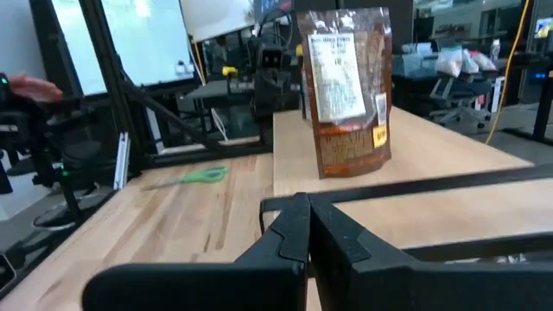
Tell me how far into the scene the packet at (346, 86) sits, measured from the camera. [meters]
0.22 m
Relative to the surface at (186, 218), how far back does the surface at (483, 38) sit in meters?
2.92 m
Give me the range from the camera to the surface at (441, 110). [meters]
3.77 m
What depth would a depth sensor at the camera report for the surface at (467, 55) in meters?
2.07 m
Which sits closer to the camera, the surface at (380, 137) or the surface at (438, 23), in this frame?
the surface at (380, 137)
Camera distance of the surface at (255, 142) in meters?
0.81 m
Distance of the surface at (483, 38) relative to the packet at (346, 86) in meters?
4.25 m
